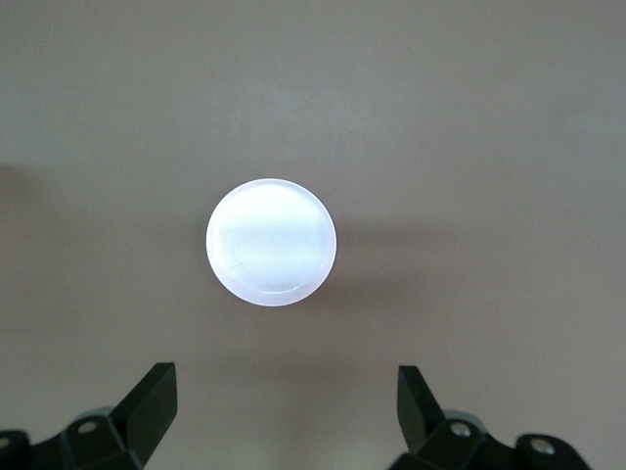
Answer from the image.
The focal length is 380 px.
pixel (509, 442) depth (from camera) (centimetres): 61.0
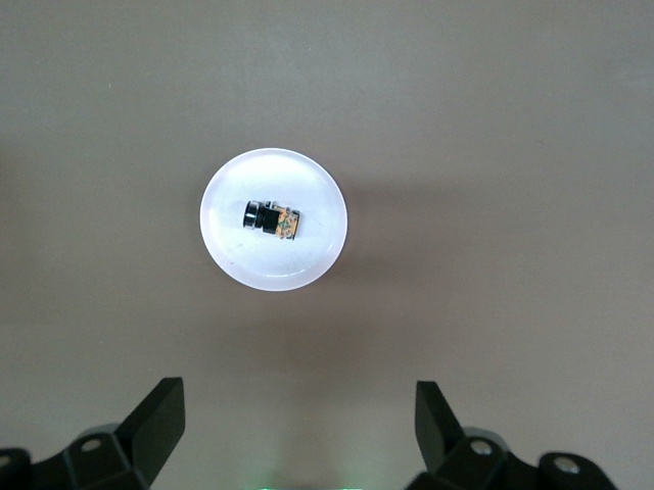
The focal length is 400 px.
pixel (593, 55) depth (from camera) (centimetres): 46.6
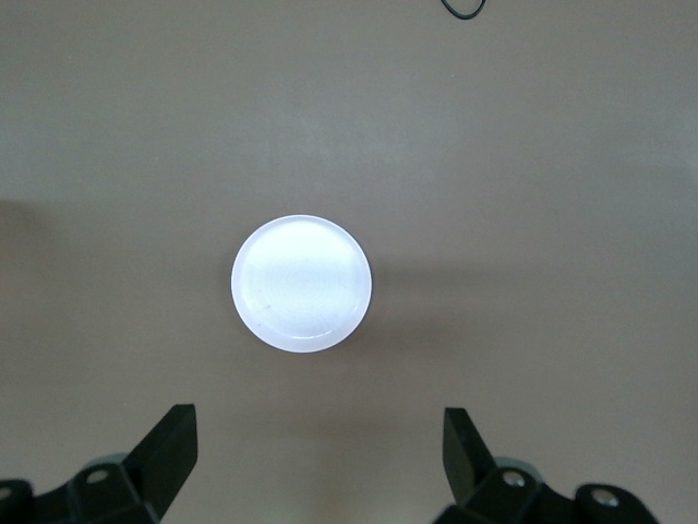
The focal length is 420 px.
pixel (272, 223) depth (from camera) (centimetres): 54.7
